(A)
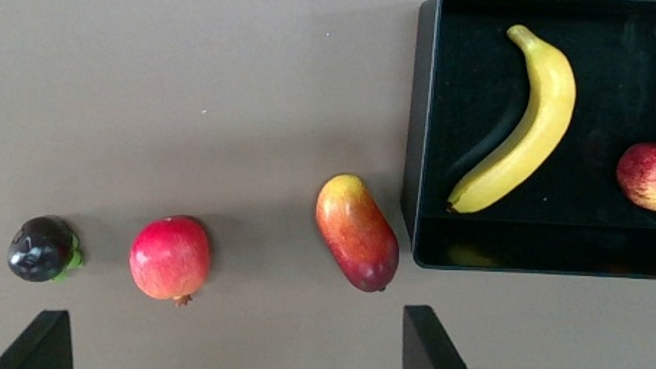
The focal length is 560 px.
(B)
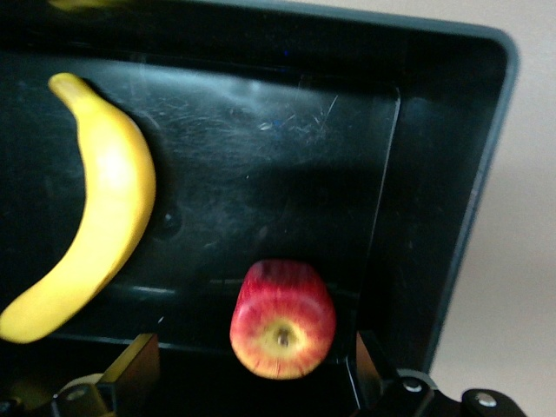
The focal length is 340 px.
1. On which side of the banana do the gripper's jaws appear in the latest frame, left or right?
right
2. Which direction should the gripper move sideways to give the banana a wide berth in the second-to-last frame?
left
